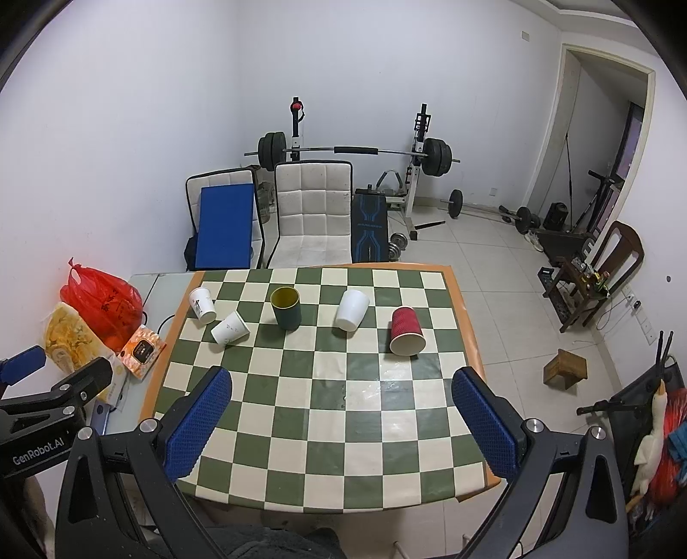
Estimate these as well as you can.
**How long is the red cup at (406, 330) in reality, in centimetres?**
12.6 cm.

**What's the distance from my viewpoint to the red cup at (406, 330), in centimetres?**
60.8 cm.

